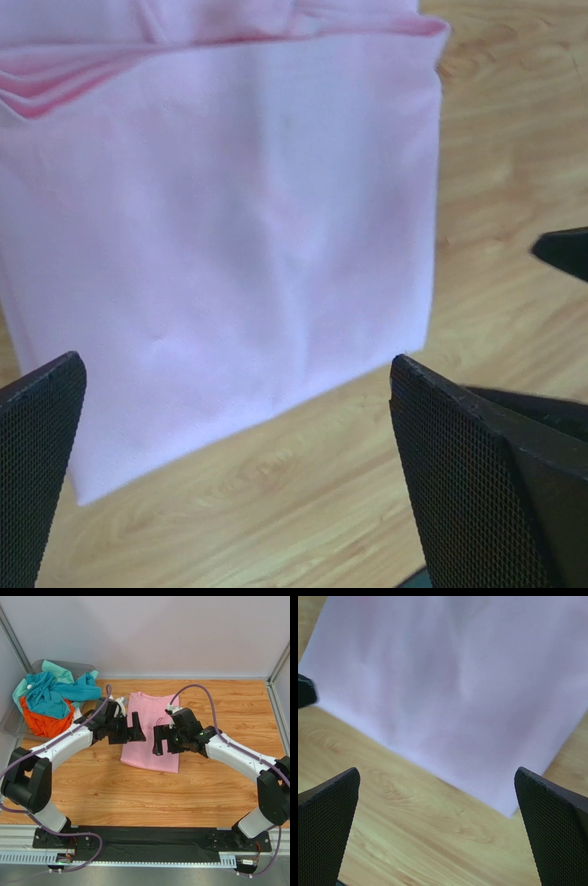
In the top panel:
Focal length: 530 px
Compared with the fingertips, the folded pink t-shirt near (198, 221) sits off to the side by 0.7 inches left.
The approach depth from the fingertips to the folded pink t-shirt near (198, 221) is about 4.2 inches.
